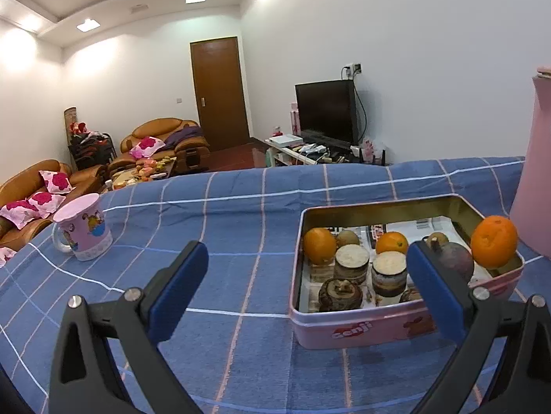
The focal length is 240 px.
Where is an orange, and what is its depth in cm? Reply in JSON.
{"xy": [320, 243], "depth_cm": 24.0}
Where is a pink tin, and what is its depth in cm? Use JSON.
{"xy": [379, 324], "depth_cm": 13.5}
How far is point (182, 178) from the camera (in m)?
0.37
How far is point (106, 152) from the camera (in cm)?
286.8
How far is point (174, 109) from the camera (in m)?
3.63
